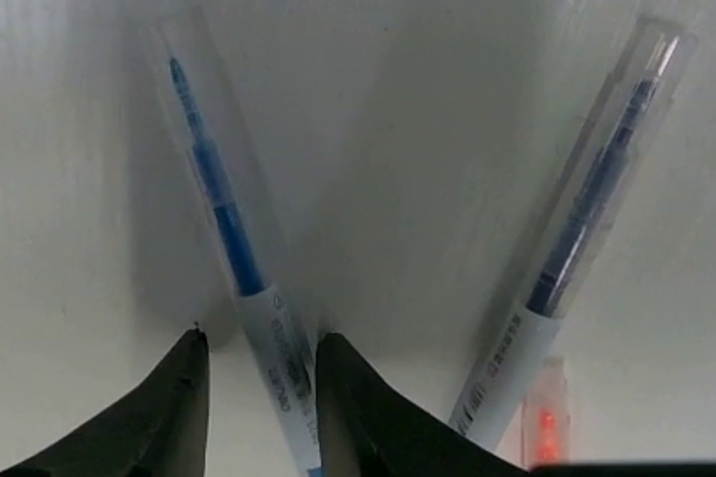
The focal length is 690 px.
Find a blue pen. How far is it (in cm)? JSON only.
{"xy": [634, 100], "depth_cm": 11.5}
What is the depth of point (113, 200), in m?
0.135
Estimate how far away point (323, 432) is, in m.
0.131
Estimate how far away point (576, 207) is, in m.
0.126
